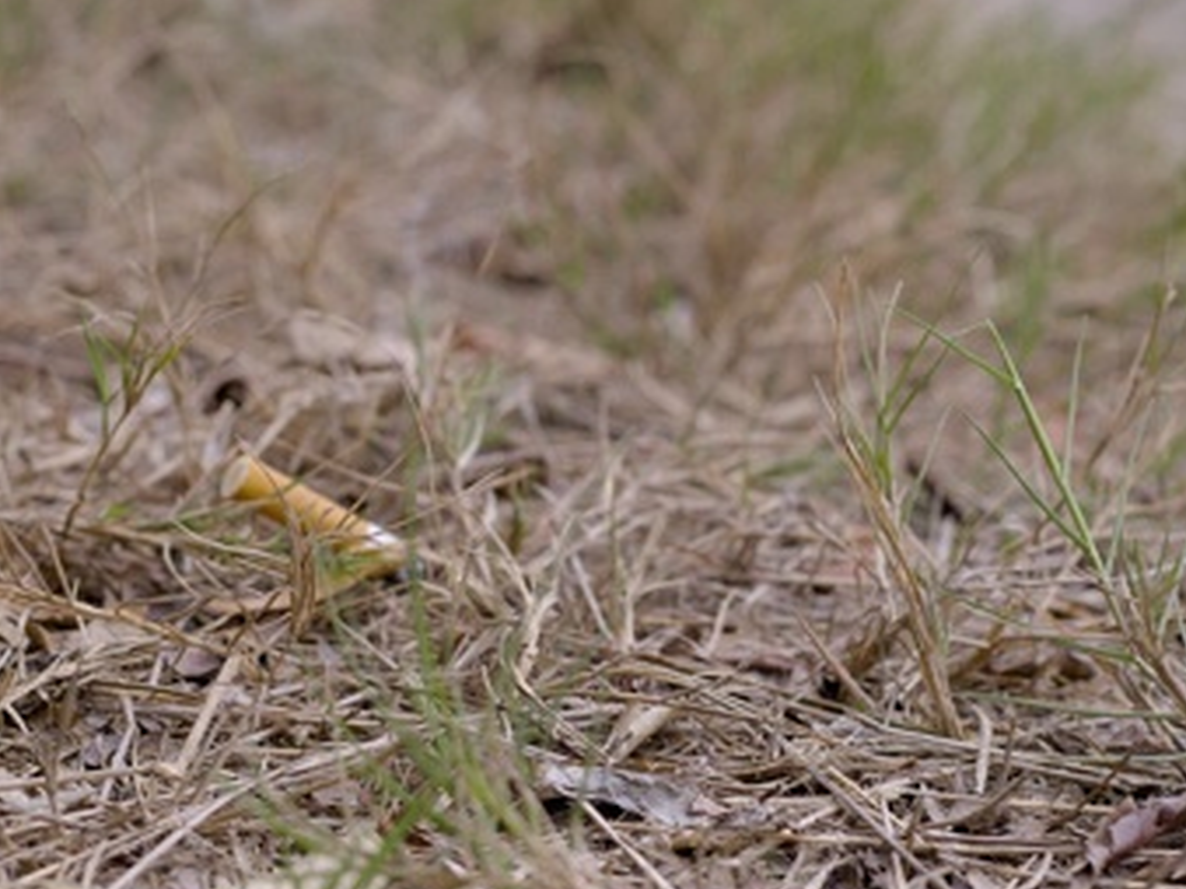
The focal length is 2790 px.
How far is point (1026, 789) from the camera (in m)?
0.354
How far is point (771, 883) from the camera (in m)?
0.331
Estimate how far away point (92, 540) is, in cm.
37.9
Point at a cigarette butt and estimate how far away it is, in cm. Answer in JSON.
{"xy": [313, 512], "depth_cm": 37.7}
